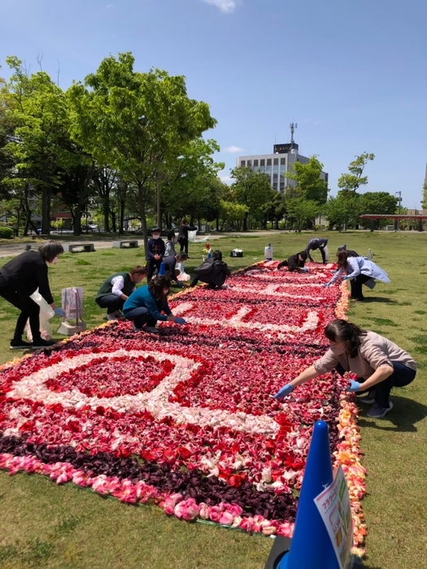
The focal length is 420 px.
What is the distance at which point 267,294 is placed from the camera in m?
13.1

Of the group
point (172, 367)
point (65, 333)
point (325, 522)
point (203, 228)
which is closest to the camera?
point (325, 522)

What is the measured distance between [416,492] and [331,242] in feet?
127

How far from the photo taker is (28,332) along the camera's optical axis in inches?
316

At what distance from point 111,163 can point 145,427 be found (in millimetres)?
14719

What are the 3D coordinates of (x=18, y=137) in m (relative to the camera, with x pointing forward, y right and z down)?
(42.56, -19.67, -14.79)

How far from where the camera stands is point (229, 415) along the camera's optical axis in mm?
5039

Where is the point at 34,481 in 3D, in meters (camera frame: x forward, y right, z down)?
(3.88, -1.64, 1.81)

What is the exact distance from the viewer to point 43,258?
7262 mm

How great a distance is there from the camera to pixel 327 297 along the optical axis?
1230cm

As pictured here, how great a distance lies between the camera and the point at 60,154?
38.9 metres

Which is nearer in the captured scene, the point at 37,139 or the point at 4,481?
the point at 4,481

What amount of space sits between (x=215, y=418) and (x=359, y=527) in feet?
6.84

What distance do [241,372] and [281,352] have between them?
118cm

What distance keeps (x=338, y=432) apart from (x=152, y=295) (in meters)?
4.64

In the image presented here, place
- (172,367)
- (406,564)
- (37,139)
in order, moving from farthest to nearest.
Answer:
(37,139), (172,367), (406,564)

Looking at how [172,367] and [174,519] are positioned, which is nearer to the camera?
[174,519]

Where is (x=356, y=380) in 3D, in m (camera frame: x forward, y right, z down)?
(5.90, 2.00, 1.33)

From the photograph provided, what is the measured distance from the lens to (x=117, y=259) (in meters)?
23.2

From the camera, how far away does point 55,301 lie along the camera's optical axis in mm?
11672

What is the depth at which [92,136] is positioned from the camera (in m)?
16.8

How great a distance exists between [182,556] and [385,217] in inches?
2939

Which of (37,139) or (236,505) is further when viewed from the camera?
(37,139)
